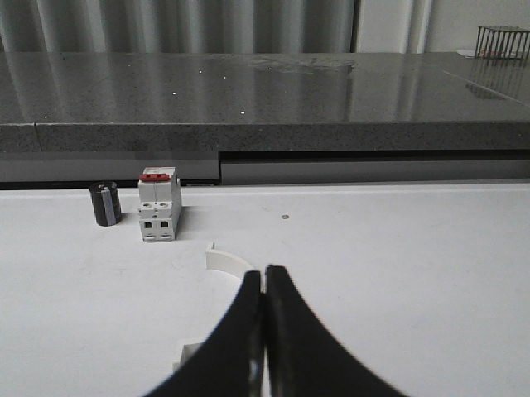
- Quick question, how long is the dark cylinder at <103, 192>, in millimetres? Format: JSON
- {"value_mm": 52}
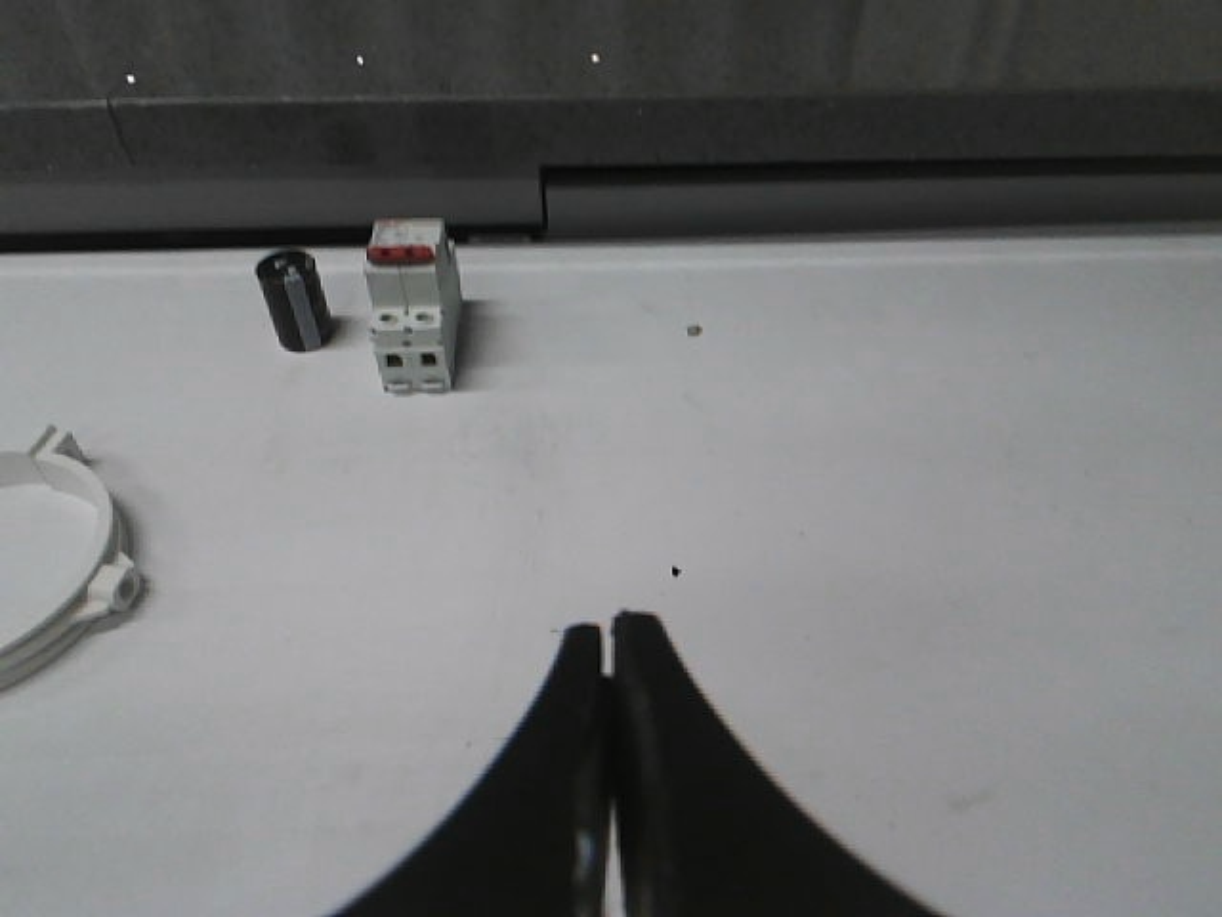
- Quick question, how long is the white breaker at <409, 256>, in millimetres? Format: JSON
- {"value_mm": 84}
